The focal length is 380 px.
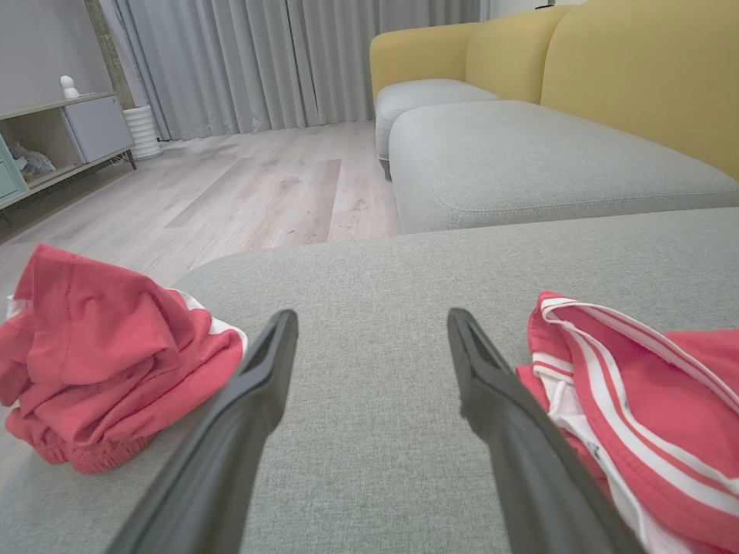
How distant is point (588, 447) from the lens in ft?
0.565

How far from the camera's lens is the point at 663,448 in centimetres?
15.4

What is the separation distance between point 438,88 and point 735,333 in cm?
218.0

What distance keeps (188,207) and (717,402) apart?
200.7cm

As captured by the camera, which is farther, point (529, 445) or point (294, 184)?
point (294, 184)

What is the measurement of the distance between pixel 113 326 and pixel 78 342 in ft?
0.063

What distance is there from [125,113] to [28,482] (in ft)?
10.513

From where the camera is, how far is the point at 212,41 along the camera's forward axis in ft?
10.721

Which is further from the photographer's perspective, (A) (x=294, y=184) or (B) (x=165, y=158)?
(B) (x=165, y=158)

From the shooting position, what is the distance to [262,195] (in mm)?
1883

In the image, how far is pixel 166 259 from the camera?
4.427 ft

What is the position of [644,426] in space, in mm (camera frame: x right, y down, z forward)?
(136, 74, 177)

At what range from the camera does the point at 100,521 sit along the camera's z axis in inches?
7.80

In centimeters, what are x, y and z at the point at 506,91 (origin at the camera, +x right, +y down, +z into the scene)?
(66.3, -90.4, 183.5)

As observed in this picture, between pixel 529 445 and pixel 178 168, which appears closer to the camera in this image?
pixel 529 445

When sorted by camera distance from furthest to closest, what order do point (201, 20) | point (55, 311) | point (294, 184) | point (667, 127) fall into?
1. point (201, 20)
2. point (294, 184)
3. point (667, 127)
4. point (55, 311)

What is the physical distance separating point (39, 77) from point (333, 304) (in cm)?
301.9

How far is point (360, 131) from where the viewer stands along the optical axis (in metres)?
3.112

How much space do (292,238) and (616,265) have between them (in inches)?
46.81

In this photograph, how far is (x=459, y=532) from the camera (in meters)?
0.173

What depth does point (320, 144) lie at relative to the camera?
2.811m

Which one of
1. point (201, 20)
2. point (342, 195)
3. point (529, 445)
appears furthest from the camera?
point (201, 20)

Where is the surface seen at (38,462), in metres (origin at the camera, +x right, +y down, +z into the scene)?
(-0.230, 0.128, 0.246)
